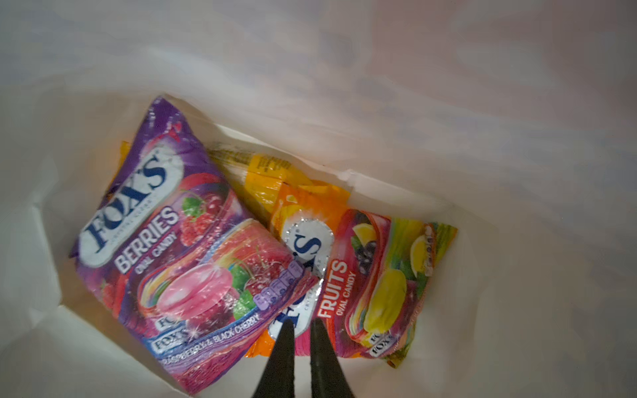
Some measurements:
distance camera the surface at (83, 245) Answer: 13.4 centimeters
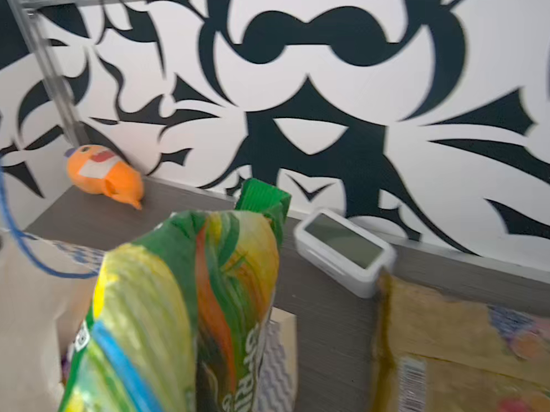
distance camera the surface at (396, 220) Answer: 68.5 centimeters
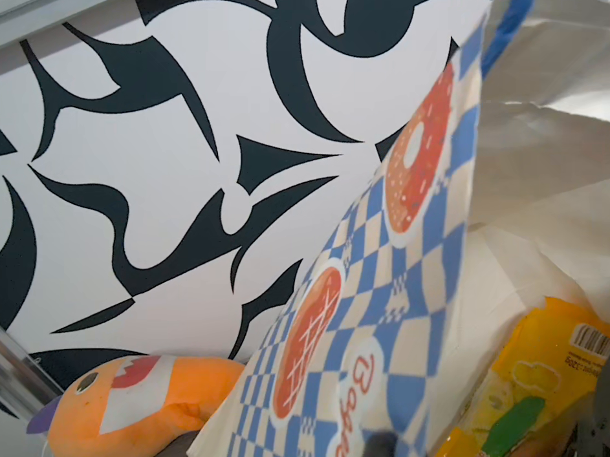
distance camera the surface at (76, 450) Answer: 46.3 centimeters
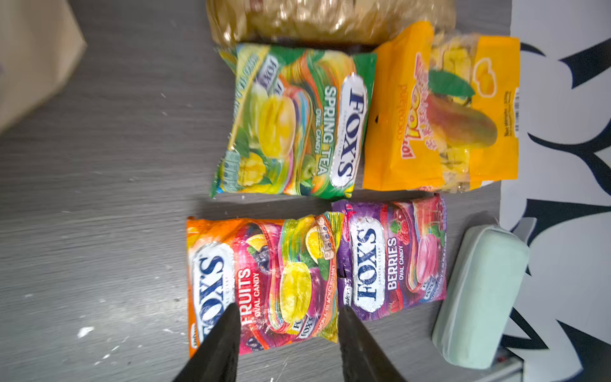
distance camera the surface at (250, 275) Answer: 16.9 centimeters
